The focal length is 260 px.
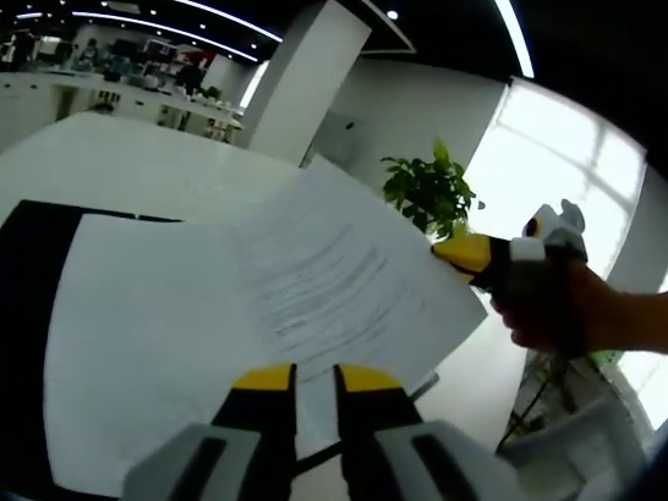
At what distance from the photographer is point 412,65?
2.780 metres

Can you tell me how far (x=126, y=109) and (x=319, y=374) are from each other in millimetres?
2349

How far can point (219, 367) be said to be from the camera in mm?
160

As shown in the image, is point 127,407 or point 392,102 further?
point 392,102

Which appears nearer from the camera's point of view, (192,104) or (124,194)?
(124,194)

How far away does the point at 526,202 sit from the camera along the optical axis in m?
1.891

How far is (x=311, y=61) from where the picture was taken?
7.484 ft

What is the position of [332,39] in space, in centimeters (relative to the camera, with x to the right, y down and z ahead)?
(2.8, -239.4, 220.3)

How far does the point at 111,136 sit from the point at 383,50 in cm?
395.0

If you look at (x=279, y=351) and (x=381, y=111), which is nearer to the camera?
(x=279, y=351)

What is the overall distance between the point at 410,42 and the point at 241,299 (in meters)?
3.628

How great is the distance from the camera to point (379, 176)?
2.974 m

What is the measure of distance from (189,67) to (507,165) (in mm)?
4687

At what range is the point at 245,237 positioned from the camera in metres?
0.328

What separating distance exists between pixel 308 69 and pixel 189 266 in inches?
114.72

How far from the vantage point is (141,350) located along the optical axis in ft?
0.438

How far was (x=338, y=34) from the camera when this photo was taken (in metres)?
2.195

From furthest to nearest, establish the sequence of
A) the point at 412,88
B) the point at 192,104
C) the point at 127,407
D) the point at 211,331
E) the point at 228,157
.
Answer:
the point at 412,88, the point at 192,104, the point at 228,157, the point at 211,331, the point at 127,407

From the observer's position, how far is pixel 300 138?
2.846 m

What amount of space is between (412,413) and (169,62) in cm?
540.5

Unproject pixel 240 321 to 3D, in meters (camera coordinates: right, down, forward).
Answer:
(-0.081, 0.063, 0.209)

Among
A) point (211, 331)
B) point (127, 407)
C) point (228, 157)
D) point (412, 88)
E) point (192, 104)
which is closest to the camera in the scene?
point (127, 407)

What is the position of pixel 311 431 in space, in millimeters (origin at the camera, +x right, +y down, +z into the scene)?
(-14, 128, 148)
